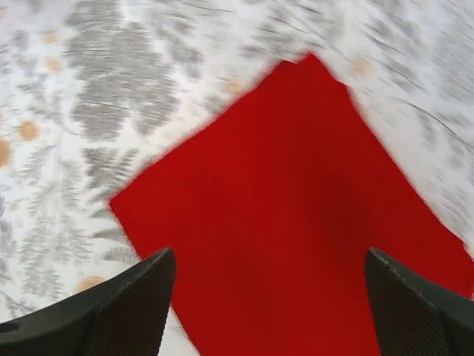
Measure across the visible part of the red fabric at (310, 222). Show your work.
True size ≈ 21.1 cm
Edges: (177, 314), (395, 165)
Apparent size = √((395 − 177)² + (314 − 165)²) = 264 px
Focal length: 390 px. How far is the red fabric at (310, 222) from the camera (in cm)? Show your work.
Depth = focal length × true size / apparent size = 390 × 21.1 / 264 = 31.2 cm
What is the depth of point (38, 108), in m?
0.374
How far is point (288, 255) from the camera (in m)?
0.311
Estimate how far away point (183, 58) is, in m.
0.349
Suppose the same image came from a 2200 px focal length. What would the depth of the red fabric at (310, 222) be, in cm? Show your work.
Depth = focal length × true size / apparent size = 2200 × 21.1 / 264 = 175.8 cm
